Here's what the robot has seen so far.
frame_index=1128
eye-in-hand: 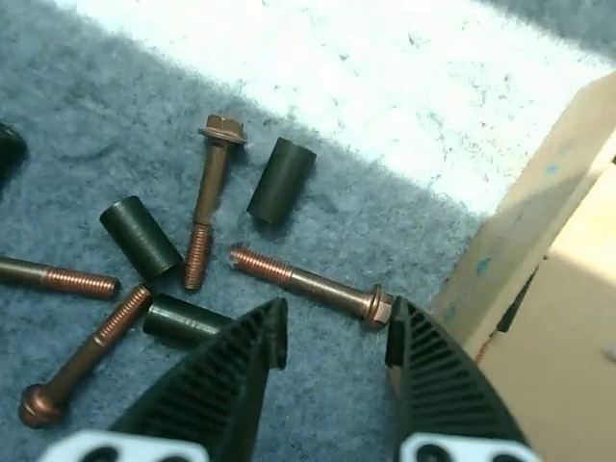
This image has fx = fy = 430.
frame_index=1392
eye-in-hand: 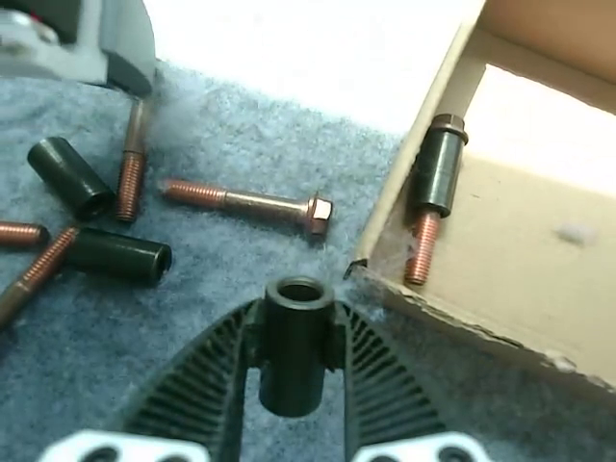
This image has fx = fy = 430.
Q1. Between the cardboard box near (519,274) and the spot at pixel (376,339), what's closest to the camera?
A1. The spot at pixel (376,339)

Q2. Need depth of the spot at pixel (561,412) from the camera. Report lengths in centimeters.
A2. 17.6 cm

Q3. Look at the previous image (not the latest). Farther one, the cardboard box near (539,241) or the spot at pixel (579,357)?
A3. The spot at pixel (579,357)

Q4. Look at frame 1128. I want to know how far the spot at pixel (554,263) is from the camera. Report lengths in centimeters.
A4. 19.5 cm

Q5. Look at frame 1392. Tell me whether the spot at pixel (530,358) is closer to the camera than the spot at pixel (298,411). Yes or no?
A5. No

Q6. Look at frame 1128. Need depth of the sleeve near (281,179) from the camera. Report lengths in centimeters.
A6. 17.7 cm

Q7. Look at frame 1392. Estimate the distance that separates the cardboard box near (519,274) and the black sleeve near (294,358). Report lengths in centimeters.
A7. 12.0 cm

